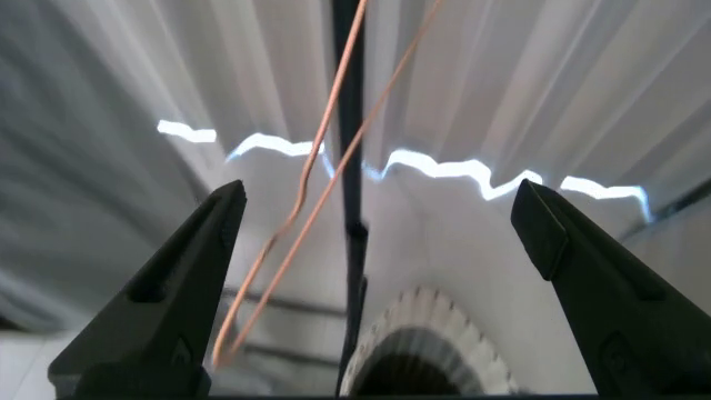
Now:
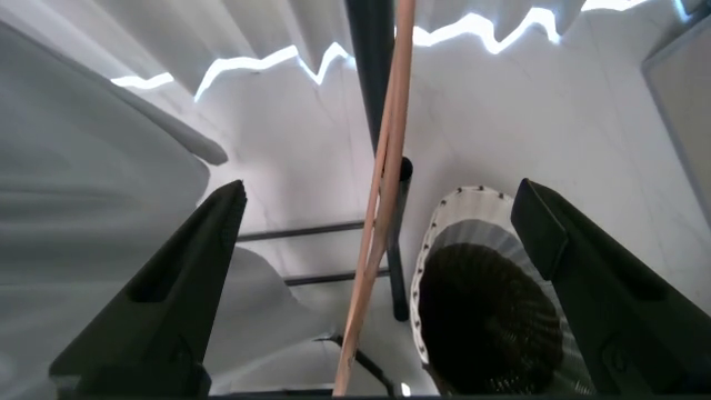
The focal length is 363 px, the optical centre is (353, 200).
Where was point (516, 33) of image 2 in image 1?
[508, 186]
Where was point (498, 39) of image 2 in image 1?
[492, 186]
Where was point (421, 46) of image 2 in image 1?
[427, 175]
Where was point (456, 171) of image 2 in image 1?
[428, 289]
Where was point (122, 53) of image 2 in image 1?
[184, 106]
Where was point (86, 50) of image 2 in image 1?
[157, 95]
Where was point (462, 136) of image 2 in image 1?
[442, 259]
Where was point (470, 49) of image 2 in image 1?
[467, 190]
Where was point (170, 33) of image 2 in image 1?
[228, 103]
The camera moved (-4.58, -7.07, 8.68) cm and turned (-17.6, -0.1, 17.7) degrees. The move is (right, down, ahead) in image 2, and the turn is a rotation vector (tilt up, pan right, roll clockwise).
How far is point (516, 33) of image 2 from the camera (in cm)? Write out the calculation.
Match in image 1: (508, 186)
Lens distortion: small
With the camera's turn undone = (508, 186) rotated by (17.6, 0.1, -17.7) degrees = (491, 19)
Disparity in x = 491 - 516 = -25 px
Pixels from centre = 491 - 353 = 138 px
Depth = (focal length × move right - pixels from centre × move ahead) / disparity = (363 × (-4.58) - 138 × 8.68) / (-25) = (-1662.54 - 1197.84) / (-25) = -2860.38 / (-25) = 114.4 cm
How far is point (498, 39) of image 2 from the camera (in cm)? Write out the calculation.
Match in image 1: (492, 186)
Lens distortion: small
With the camera's turn undone = (492, 186) rotated by (17.6, 0.1, -17.7) degrees = (474, 24)
Disparity in x = 474 - 498 = -24 px
Pixels from centre = 474 - 353 = 121 px
Depth = (focal length × move right - pixels from centre × move ahead) / disparity = (363 × (-4.58) - 121 × 8.68) / (-24) = (-1662.54 - 1050.28) / (-24) = -2712.82 / (-24) = 113.0 cm
